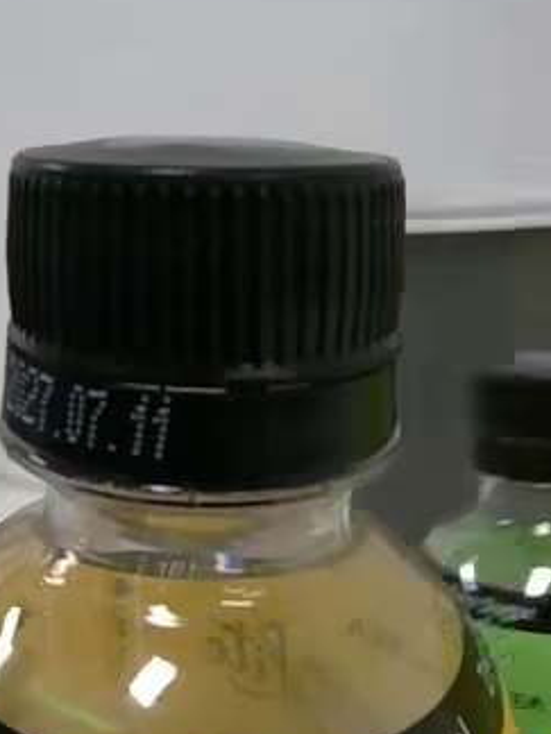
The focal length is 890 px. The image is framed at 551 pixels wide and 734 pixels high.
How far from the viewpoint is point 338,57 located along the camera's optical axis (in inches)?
20.23

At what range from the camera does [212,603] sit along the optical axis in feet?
0.273

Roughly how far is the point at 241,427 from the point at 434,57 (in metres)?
0.442

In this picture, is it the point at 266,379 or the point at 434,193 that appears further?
the point at 434,193

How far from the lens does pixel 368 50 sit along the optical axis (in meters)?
0.503

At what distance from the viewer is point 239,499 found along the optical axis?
8.2 cm

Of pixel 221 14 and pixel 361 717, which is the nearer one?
pixel 361 717

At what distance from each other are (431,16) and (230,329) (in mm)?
444

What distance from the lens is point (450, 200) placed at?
0.492 m

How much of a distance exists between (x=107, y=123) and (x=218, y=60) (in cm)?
10.2

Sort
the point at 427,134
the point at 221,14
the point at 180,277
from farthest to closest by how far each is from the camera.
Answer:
1. the point at 221,14
2. the point at 427,134
3. the point at 180,277

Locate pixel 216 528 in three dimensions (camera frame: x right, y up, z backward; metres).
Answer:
(-0.006, -0.015, -0.084)

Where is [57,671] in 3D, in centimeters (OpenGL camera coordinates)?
(-2.1, -2.9, -8.1)

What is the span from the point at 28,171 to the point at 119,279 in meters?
0.015

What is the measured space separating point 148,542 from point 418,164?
1.450 ft

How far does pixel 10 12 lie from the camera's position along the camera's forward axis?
647 millimetres

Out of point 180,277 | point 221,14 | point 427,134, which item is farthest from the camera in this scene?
point 221,14

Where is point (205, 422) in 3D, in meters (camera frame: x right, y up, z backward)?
(-0.006, -0.005, -0.080)

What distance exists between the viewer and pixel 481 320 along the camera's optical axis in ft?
1.036

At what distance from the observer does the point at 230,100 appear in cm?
56.0

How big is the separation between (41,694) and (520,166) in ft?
1.427

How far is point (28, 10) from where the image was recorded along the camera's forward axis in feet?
2.088
